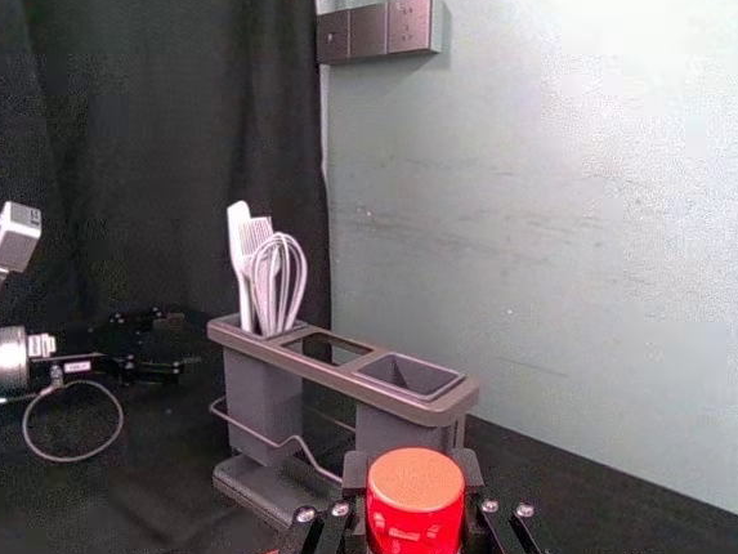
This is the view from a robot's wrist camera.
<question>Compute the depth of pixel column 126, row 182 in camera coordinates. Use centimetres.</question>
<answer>89 centimetres.</answer>
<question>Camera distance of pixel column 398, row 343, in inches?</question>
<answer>41 inches.</answer>
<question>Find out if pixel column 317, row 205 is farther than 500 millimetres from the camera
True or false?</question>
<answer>True.</answer>
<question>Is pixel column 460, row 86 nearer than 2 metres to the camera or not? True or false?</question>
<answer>True.</answer>
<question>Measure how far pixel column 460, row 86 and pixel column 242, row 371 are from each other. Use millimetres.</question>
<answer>641 millimetres.</answer>
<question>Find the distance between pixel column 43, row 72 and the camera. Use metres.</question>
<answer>0.77 metres.</answer>
